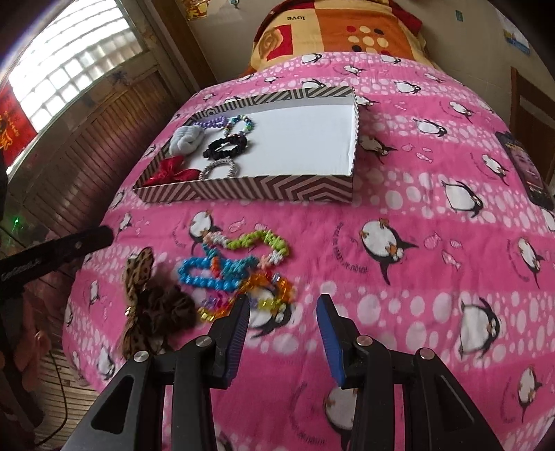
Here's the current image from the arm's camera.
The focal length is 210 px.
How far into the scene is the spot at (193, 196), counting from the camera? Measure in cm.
25.4 centimetres
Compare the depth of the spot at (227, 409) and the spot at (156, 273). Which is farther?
the spot at (156, 273)
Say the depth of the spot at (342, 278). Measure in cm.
16.4 centimetres
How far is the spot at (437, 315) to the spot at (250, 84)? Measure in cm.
58.1 centimetres
